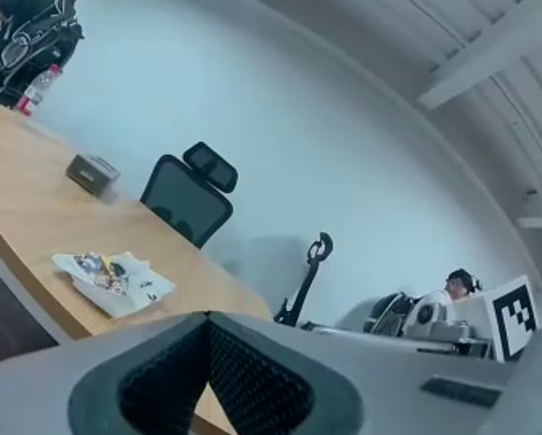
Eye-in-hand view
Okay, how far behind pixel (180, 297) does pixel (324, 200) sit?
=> 4.9ft
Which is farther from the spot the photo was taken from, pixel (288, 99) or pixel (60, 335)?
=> pixel (288, 99)
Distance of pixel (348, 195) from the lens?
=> 6.5ft
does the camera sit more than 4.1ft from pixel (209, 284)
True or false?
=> false
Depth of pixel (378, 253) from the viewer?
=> 6.7ft
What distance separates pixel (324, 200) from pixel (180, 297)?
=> 5.3ft
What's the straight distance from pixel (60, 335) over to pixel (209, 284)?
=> 1.6ft
